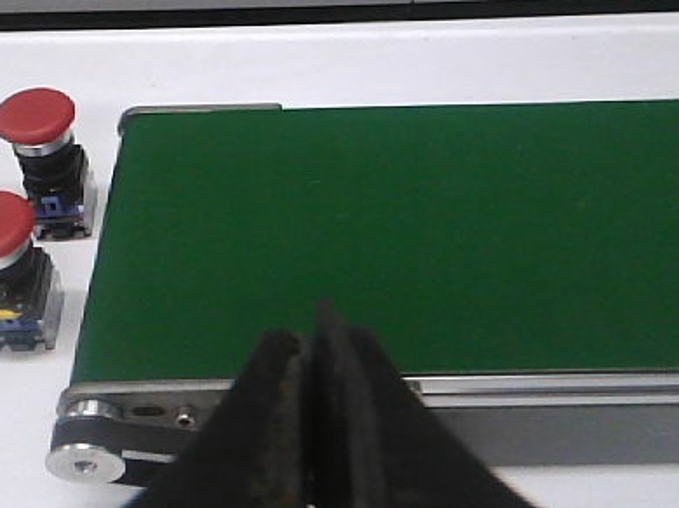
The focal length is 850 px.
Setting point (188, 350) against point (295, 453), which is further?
point (188, 350)

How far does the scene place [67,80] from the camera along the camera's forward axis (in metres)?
0.530

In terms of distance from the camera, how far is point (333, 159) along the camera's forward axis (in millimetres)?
390

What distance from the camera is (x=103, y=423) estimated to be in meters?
0.303

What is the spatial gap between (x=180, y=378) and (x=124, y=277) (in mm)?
55

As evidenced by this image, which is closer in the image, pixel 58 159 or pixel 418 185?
pixel 418 185

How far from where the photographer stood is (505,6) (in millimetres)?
576

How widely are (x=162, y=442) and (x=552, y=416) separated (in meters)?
0.147

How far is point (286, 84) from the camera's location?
53.0 centimetres

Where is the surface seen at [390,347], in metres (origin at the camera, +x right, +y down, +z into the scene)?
(0.019, 0.035, 0.325)

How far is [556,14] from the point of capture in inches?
22.77

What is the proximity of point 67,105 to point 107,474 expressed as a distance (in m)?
0.185

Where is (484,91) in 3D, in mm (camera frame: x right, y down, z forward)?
(90, -101, 525)

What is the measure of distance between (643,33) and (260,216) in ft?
1.084

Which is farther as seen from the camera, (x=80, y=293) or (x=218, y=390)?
(x=80, y=293)

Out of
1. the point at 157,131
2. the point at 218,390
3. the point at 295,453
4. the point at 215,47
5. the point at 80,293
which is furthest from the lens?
the point at 215,47

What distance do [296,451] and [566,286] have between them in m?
0.269

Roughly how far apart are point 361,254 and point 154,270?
0.085 metres

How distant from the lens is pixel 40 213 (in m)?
0.433

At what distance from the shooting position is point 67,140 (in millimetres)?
410

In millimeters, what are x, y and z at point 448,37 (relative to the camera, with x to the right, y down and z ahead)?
(72, -144, 562)

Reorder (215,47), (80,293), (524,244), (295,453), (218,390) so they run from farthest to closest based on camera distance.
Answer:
(215,47)
(80,293)
(524,244)
(218,390)
(295,453)

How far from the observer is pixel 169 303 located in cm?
33.8
